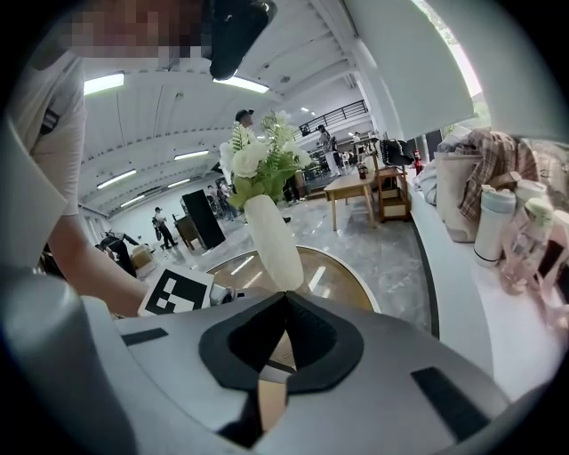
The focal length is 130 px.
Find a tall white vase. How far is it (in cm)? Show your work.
Location: (273, 239)
Edge pixels: (257, 250), (291, 236)
Size in pixels = √((291 - 257)² + (250 - 236)²) = 37 px
Real size ≈ 7.0 cm
Depth = focal length × real size / size in pixels = 130 × 7.0 / 37 = 24.6 cm
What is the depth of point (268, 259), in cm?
24.6
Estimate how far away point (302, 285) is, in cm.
28.4
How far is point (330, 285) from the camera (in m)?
0.289
